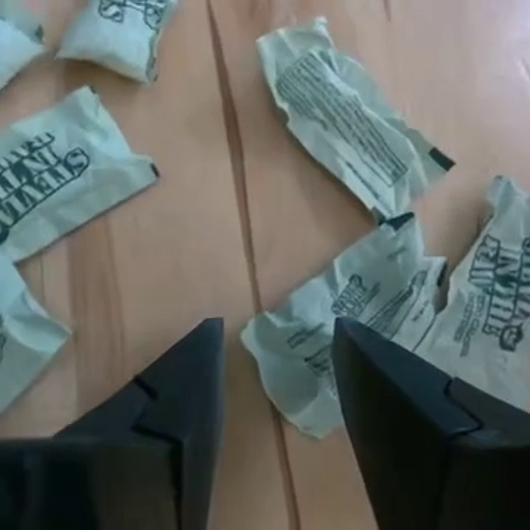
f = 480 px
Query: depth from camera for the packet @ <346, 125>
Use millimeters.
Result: About 125 millimeters.
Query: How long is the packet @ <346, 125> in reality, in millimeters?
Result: It comes to about 58 millimeters.
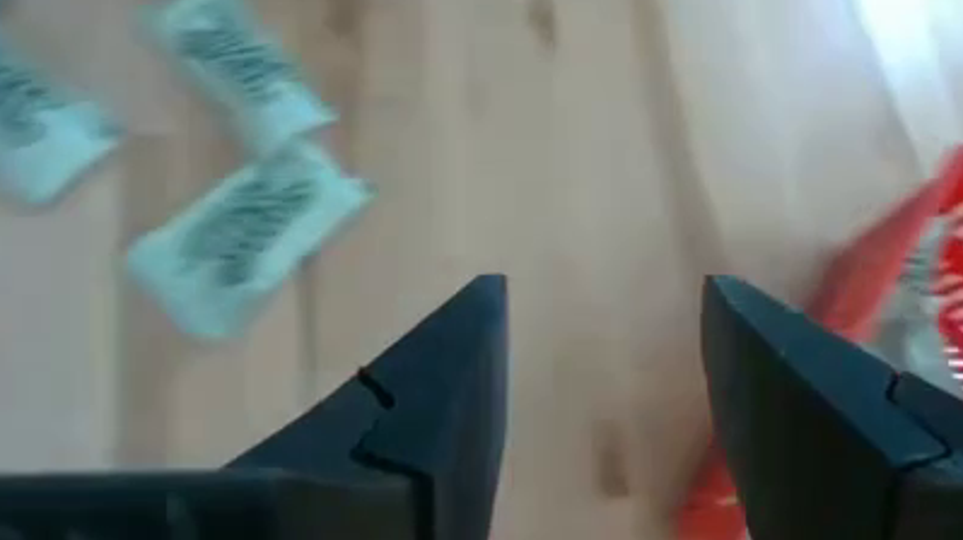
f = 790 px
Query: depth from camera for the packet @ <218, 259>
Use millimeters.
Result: About 202 millimeters.
